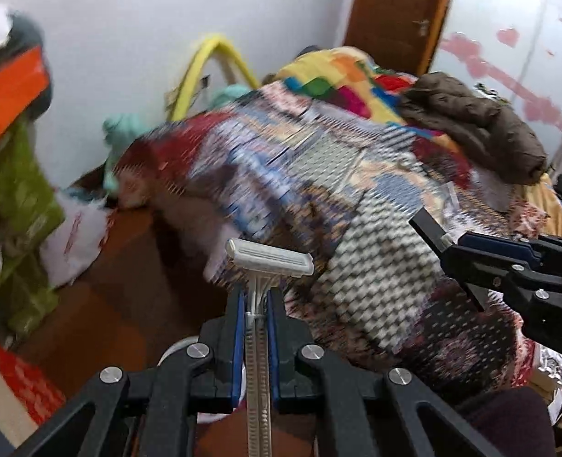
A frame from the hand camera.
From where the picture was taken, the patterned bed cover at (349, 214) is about 19 in away.
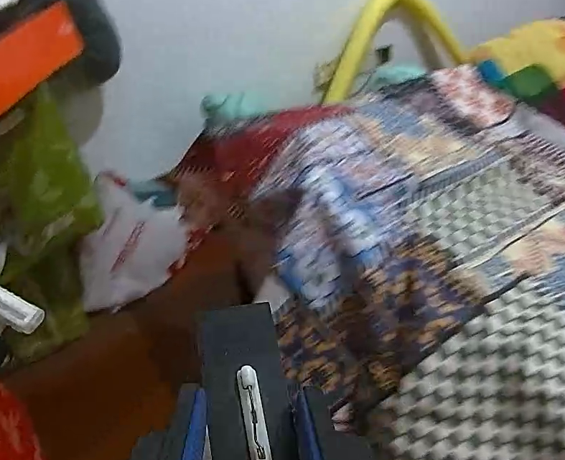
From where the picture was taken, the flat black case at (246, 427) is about 4 in away.
